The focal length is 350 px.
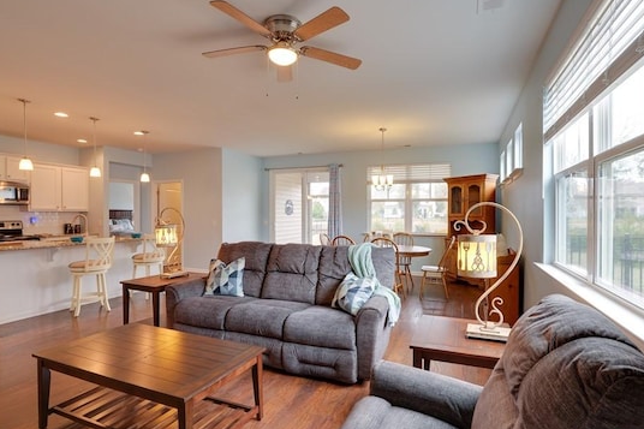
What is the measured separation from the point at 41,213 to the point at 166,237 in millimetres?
4638

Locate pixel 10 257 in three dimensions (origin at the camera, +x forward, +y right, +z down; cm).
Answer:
(424, -376, 53)

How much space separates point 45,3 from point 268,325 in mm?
2768

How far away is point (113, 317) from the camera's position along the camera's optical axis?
4297mm

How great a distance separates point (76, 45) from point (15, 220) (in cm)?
511

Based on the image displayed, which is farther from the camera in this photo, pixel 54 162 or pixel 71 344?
pixel 54 162

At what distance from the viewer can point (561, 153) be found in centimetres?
270

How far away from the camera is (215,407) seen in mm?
2288

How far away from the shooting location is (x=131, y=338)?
233 centimetres

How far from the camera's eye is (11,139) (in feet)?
21.0

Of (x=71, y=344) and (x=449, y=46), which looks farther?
(x=449, y=46)

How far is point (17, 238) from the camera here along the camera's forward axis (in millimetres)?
5986

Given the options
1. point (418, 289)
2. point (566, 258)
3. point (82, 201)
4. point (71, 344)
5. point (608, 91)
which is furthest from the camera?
point (82, 201)

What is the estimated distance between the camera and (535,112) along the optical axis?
3.25m

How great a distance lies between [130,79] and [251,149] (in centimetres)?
387

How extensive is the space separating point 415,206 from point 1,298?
676cm

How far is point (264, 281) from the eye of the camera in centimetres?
355

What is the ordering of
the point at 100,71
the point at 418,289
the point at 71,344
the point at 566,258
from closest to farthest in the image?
1. the point at 71,344
2. the point at 566,258
3. the point at 100,71
4. the point at 418,289

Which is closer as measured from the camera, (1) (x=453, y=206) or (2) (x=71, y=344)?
(2) (x=71, y=344)

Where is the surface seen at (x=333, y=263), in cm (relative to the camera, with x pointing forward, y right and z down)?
(335, 11, 48)

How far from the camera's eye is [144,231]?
861cm

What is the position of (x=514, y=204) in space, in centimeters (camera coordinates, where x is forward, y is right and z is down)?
(439, 245, -12)

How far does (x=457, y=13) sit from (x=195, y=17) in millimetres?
1885
